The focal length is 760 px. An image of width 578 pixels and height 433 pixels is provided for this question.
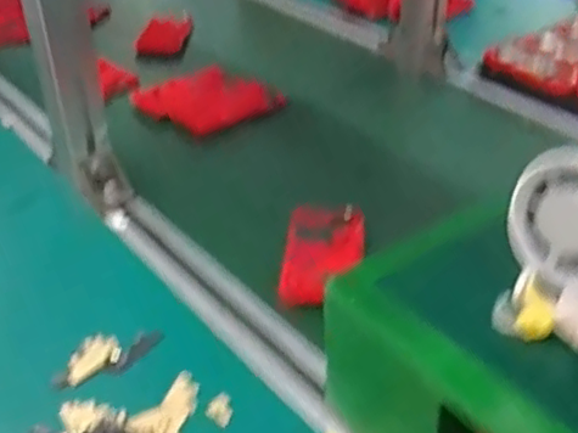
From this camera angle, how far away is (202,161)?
81.6 cm

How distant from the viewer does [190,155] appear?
2.684 ft

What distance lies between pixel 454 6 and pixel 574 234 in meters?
0.742

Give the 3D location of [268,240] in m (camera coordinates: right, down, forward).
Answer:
(-0.023, 0.026, 0.843)

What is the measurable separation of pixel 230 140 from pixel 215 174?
40 mm

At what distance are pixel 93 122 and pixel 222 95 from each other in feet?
0.687

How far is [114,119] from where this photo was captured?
33.50 inches

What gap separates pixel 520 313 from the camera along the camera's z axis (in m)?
0.384

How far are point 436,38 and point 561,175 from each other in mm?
574

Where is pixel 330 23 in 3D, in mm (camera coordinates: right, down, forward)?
(57, -268, 1056)

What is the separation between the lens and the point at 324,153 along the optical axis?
2.695ft

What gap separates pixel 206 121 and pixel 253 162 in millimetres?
67

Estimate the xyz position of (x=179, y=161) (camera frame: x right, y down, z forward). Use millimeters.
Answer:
(-118, -60, 820)

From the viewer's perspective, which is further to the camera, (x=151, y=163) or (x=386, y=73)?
(x=386, y=73)

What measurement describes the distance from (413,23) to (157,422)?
1.918ft

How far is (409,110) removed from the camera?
0.904 m

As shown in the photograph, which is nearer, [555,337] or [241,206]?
[555,337]

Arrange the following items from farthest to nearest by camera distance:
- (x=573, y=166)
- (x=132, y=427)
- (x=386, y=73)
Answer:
(x=386, y=73)
(x=132, y=427)
(x=573, y=166)

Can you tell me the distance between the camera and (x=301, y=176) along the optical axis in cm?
82.6

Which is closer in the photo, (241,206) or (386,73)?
(241,206)

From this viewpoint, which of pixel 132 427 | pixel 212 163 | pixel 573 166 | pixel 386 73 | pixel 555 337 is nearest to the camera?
pixel 573 166

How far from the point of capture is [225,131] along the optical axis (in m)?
0.810

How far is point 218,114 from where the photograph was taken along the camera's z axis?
813 millimetres
